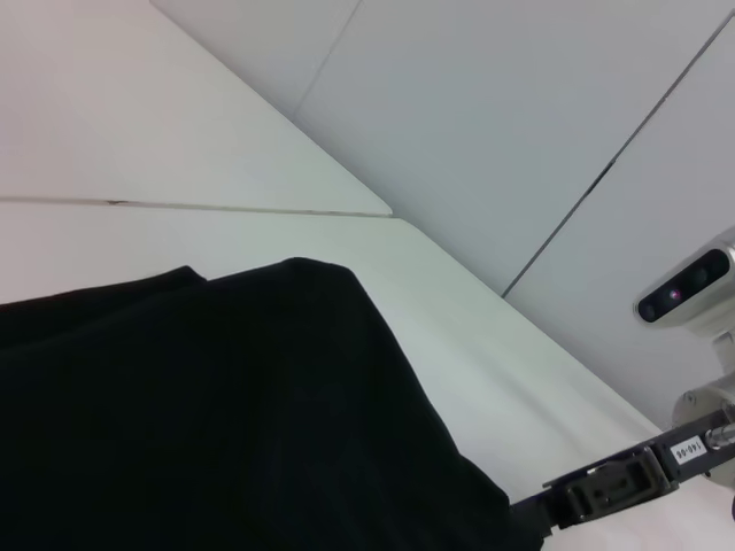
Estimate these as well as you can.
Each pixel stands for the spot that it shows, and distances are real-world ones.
The spot at pixel x=415, y=489 and the spot at pixel x=44, y=416 sit about 189 mm from each other.
Seen from the camera, the spot at pixel x=724, y=46 lies further off than the spot at pixel x=44, y=416 by about 461 mm.
The distance from the camera to the spot at pixel x=167, y=280 is 403 mm.
